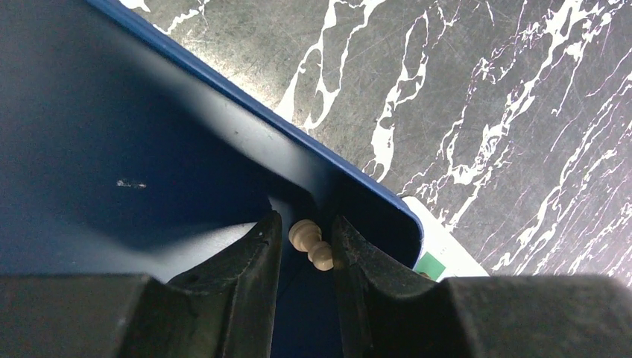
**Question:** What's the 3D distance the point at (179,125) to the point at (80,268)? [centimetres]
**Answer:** 6.7 cm

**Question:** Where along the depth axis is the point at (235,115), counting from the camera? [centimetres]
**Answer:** 12.6 cm

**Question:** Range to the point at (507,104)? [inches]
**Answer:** 8.4 in

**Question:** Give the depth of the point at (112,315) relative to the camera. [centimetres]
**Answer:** 3.1 cm

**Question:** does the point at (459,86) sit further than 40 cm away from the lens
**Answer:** No

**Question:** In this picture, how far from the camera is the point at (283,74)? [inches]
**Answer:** 5.2 in

